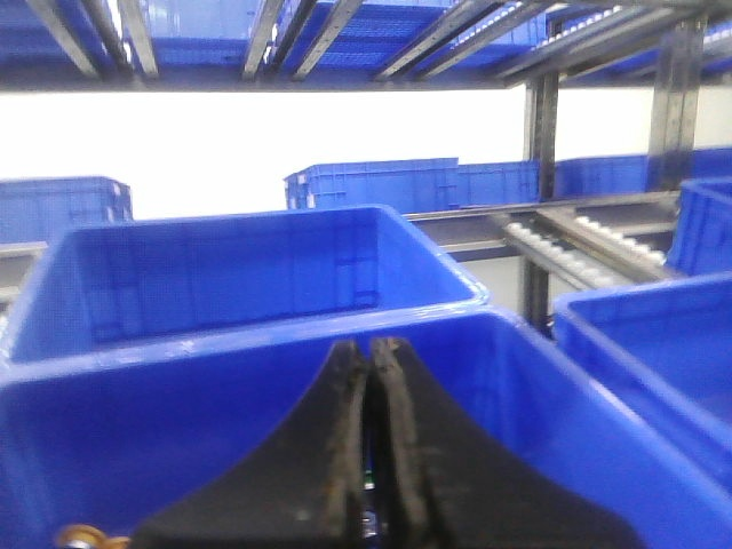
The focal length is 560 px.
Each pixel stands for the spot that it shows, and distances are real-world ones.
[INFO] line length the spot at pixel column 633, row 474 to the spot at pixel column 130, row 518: 39.2 cm
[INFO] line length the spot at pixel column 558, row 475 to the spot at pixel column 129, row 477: 34.3 cm
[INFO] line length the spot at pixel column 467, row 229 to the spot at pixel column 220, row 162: 115.8 cm
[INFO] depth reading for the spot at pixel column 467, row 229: 125.0 cm
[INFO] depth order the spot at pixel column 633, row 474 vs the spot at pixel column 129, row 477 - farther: the spot at pixel column 129, row 477
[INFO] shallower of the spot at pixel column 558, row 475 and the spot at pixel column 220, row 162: the spot at pixel column 558, row 475
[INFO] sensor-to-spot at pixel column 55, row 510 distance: 44.6 cm
